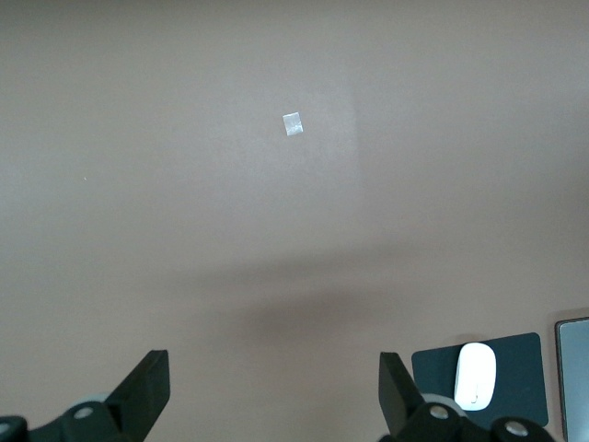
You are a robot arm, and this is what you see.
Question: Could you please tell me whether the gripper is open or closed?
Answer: Open

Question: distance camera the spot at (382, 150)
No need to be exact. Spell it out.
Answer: fifty-three centimetres

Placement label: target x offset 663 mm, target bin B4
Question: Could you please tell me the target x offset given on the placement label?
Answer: The target x offset is 663 mm.

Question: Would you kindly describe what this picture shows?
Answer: Two black gripper fingers reach over a plain greyish-beige surface with a small pale square on it, and a white mouse on a dark mat and the edge of a dark-rimmed device are at the lower right.

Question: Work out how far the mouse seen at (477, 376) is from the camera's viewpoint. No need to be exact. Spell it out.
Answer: fifty-five centimetres

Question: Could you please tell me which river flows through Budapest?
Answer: The Danube flows through Budapest.

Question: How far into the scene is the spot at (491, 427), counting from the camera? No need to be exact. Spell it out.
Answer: ten centimetres

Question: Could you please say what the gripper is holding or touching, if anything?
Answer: Nothing that can be seen

